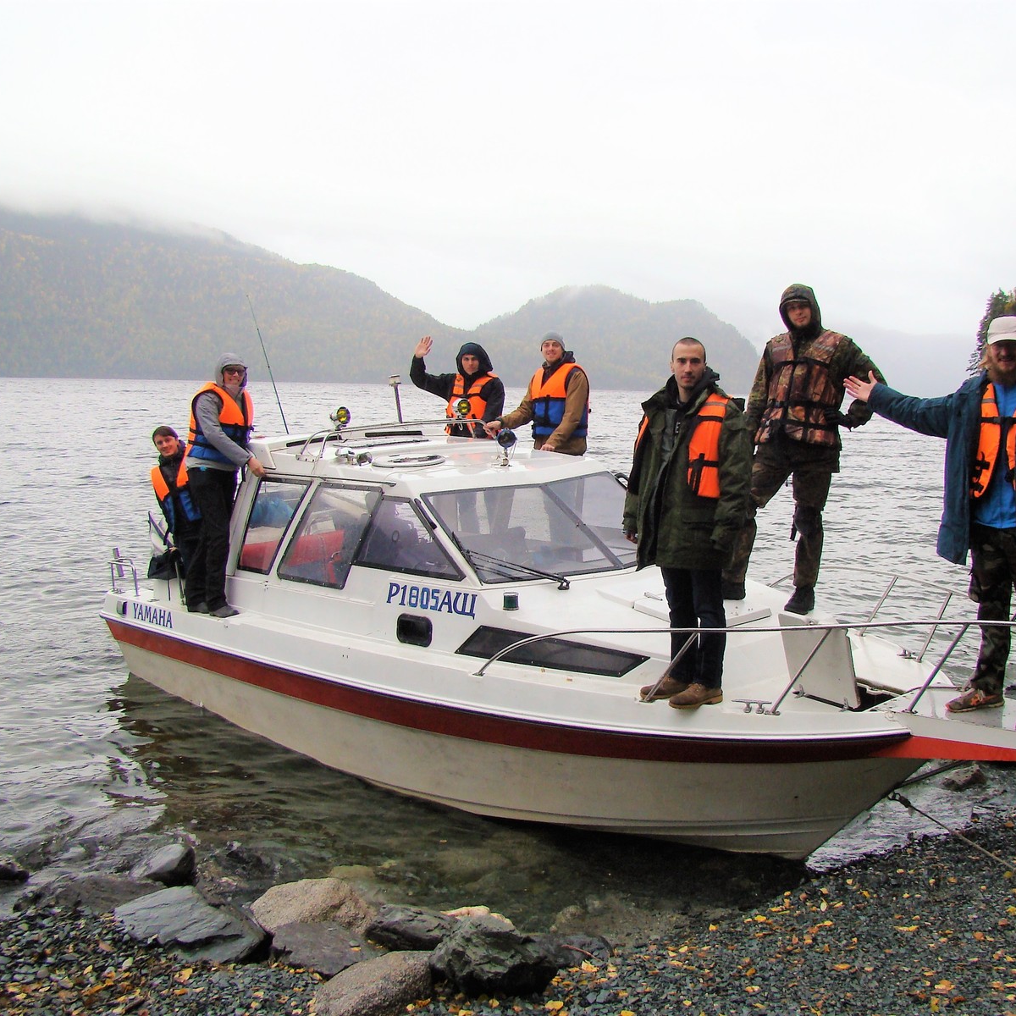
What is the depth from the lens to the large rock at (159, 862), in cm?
563.7
